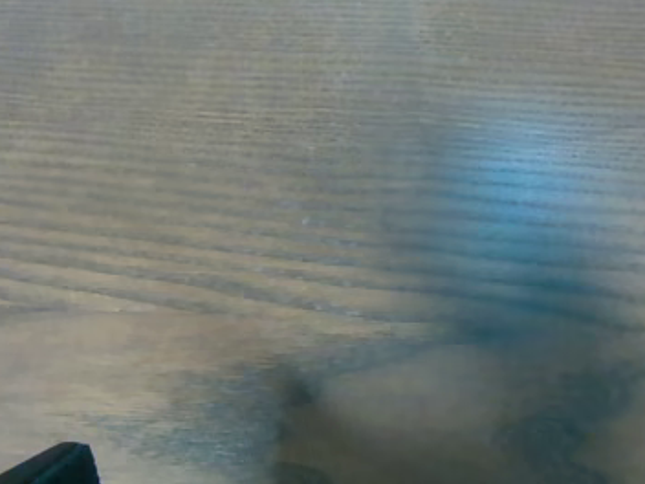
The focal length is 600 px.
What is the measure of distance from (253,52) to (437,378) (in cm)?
15.0

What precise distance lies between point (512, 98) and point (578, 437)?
0.405 ft

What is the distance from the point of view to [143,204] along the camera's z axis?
0.711 feet

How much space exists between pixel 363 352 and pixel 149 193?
9.8 centimetres

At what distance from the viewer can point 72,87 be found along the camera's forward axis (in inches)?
9.74

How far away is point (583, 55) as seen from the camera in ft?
0.741

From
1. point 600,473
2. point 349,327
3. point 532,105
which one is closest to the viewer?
point 600,473

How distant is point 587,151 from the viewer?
0.674 feet

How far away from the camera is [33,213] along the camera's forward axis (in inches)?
8.69

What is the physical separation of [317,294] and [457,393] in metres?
0.054

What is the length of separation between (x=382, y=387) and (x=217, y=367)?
2.02 inches

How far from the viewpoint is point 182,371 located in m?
0.186

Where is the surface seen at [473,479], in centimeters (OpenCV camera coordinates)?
(4.2, 6.6, 16.1)

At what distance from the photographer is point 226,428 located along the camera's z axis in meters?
0.176

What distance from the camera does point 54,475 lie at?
0.086m

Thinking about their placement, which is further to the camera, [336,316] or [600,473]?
[336,316]

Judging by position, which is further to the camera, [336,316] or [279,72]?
[279,72]

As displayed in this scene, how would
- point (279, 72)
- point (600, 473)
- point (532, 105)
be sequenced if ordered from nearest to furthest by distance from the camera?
point (600, 473) < point (532, 105) < point (279, 72)

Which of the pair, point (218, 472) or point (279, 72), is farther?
point (279, 72)

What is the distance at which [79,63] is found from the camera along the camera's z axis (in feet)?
0.830

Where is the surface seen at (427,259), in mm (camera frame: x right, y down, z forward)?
(35, 6, 194)

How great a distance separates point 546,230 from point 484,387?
0.058m

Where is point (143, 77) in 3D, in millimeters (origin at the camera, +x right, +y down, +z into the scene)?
(-71, -65, 245)
